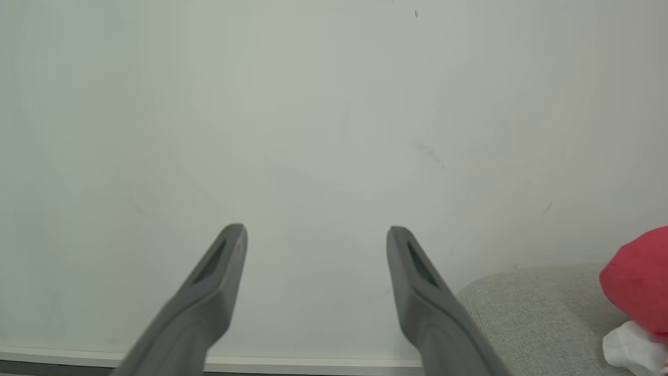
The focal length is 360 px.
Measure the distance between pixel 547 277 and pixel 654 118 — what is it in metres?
0.263

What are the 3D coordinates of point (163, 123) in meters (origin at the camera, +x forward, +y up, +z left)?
(0.484, 0.088, 0.235)

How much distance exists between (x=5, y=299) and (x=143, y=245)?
33.9cm

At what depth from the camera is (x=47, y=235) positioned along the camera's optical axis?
55.9cm

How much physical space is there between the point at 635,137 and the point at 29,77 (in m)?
0.801

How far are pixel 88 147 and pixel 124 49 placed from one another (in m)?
0.155

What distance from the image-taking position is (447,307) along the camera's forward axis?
0.076 meters

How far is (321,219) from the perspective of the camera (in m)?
0.519

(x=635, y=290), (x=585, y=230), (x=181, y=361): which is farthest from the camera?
(x=585, y=230)

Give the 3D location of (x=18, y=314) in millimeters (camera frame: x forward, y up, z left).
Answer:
(626, -241, 605)

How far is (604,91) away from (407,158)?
9.60 inches

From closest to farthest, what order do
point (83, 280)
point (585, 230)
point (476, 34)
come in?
point (476, 34)
point (585, 230)
point (83, 280)

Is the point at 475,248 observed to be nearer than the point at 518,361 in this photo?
No

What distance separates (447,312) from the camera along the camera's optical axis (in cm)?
7.5

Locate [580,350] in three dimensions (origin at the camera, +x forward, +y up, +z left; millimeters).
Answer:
(263, -123, -187)

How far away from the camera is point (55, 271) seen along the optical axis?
22.98 inches

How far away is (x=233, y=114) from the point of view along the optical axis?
0.475 m

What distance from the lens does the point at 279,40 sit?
0.442 metres

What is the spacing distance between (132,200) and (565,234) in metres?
0.635

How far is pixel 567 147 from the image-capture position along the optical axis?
46.2 centimetres

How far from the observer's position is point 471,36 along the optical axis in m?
0.427
